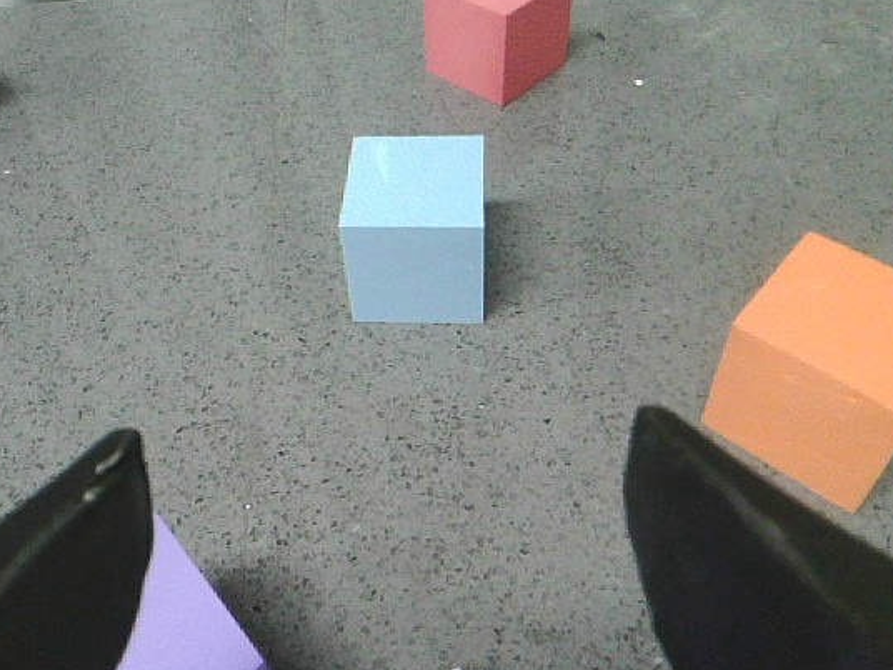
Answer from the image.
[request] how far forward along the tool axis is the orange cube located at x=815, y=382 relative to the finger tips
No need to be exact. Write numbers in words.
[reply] Fourteen centimetres.
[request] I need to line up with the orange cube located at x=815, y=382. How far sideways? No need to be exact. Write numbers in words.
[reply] Fourteen centimetres to the right.
